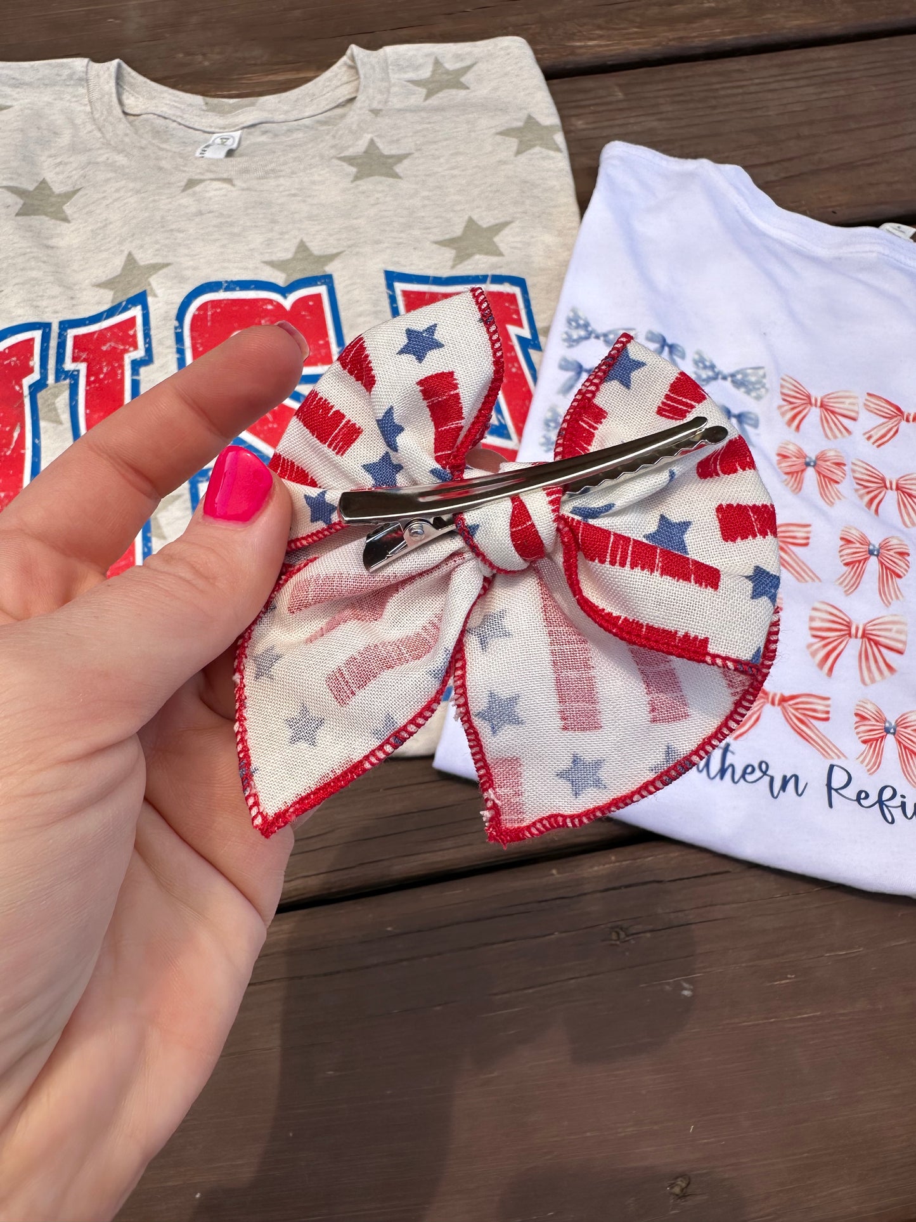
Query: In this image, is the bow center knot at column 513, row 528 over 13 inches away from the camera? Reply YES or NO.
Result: NO
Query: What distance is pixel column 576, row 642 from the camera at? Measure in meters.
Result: ~0.192 meters
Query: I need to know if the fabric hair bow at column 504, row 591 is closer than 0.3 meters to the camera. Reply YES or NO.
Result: YES
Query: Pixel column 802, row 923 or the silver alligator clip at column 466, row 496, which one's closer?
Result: The silver alligator clip at column 466, row 496
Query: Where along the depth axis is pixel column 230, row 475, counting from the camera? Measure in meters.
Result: ~0.203 meters
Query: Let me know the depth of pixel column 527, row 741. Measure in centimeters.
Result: ~19.2 centimeters
